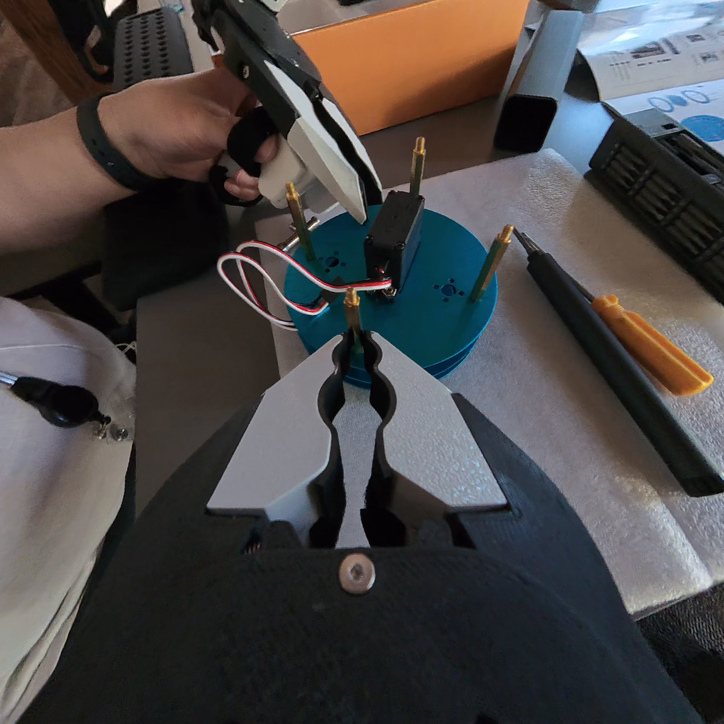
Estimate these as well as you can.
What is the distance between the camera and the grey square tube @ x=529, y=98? 0.251m
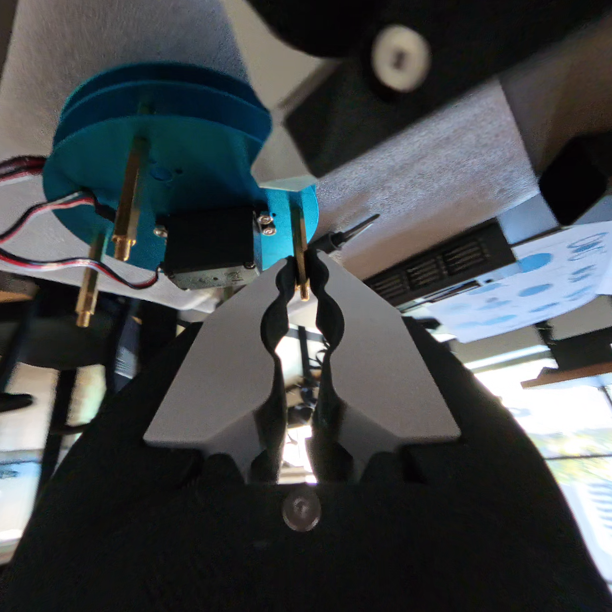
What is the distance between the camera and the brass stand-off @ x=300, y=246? 0.143m
